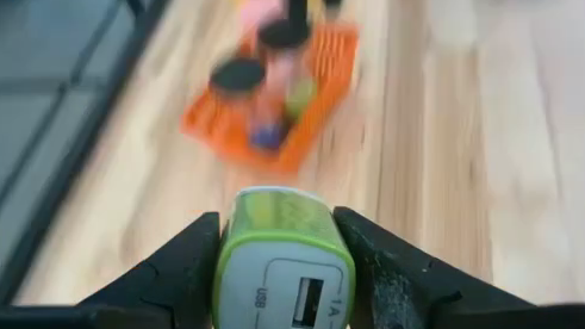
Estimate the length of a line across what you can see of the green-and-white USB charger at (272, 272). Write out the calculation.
Real size ≈ 2.8 cm
Endpoints: (217, 267), (355, 280)
Apparent size = √((355 - 217)² + (280 - 267)²) = 139 px
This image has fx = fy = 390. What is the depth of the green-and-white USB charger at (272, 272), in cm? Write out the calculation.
Distance from the camera = focal length × real size / apparent size = 390 × 2.8 / 139 = 7.9 cm
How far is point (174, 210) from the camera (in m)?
0.372
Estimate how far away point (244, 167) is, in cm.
37.2
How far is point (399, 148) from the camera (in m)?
0.328
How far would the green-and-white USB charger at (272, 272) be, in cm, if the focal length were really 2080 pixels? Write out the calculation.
Distance from the camera = focal length × real size / apparent size = 2080 × 2.8 / 139 = 41.9 cm
